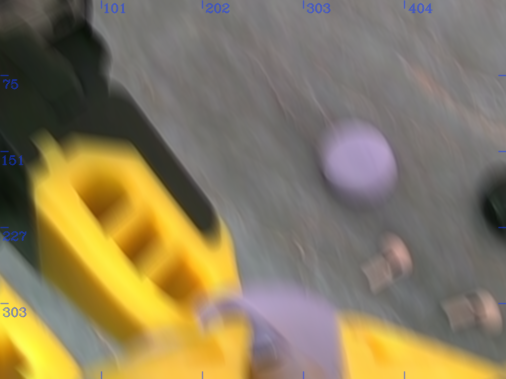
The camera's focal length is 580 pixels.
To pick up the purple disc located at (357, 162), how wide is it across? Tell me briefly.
5.0cm or so.
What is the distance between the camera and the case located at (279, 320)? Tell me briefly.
Roughly 10.1cm.
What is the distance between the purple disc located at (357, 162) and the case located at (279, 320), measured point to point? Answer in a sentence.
I get 28.7cm.
